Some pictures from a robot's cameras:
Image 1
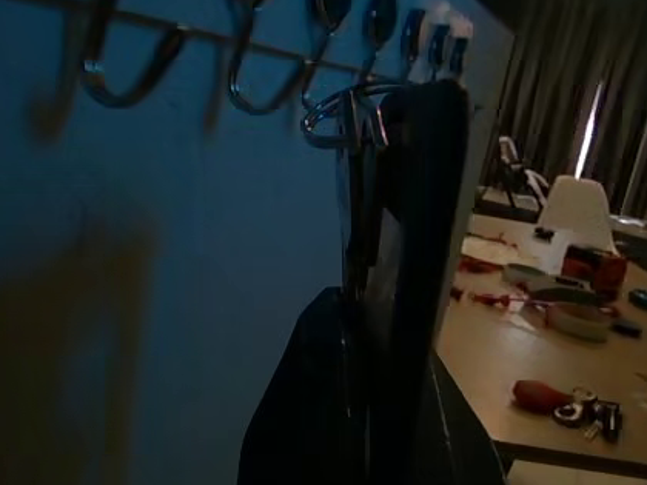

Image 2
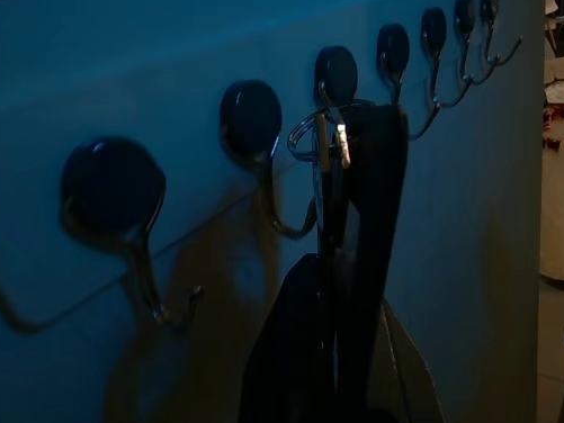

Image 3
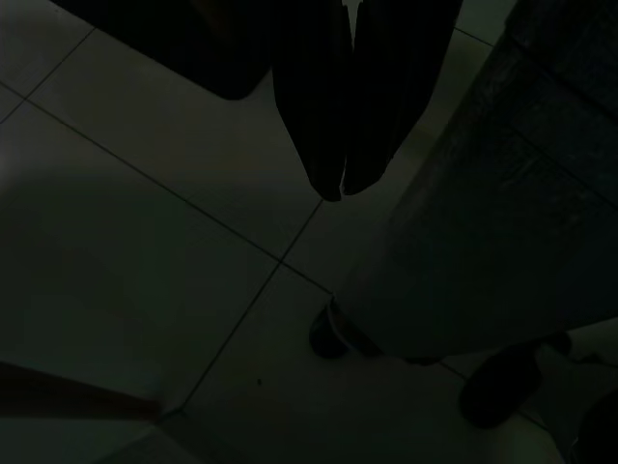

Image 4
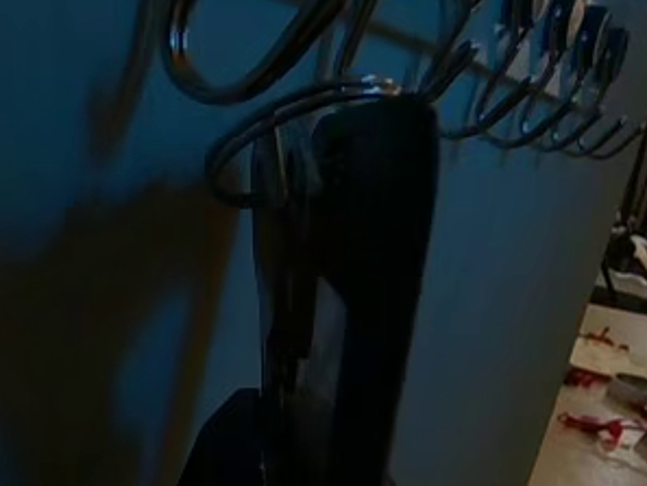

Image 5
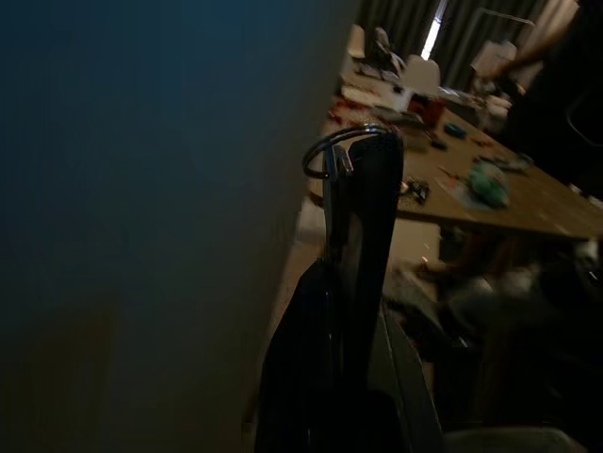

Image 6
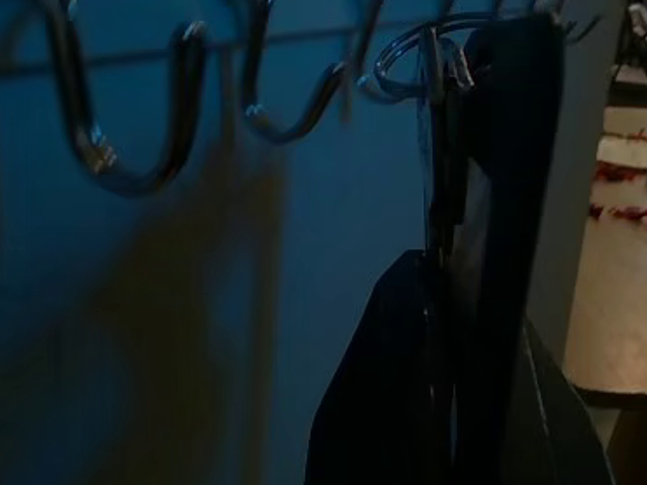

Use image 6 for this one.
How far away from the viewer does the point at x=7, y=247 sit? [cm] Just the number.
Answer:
9.5
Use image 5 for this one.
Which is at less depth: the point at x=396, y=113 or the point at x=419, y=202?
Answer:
point at x=419, y=202
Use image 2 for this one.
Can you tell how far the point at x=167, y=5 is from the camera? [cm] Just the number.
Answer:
10.0
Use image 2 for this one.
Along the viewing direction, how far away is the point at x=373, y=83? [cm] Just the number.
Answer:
17.0
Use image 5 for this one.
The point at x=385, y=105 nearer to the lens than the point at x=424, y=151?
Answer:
No
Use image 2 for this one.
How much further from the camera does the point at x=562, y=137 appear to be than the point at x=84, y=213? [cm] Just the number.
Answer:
70.7
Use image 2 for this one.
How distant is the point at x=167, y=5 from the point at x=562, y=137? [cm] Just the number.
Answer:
87.9
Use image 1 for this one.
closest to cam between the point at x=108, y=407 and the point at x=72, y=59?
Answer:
point at x=72, y=59
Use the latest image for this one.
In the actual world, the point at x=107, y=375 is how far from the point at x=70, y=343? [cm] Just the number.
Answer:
1.1
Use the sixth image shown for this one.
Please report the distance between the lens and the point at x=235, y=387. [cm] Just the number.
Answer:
15.1
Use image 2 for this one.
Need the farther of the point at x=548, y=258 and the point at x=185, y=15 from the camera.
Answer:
point at x=548, y=258
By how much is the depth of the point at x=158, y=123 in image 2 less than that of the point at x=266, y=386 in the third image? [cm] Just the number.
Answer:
44.8
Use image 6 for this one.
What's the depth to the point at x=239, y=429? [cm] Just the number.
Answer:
15.6
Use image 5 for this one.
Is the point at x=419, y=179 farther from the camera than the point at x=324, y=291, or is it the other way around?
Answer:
point at x=419, y=179
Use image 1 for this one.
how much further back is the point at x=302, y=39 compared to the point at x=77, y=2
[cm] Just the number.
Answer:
7.1
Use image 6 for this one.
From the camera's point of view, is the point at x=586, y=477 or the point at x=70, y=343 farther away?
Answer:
point at x=70, y=343
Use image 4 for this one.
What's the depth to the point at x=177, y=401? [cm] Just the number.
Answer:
12.9
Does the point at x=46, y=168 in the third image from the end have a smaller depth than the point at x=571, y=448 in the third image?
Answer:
Yes
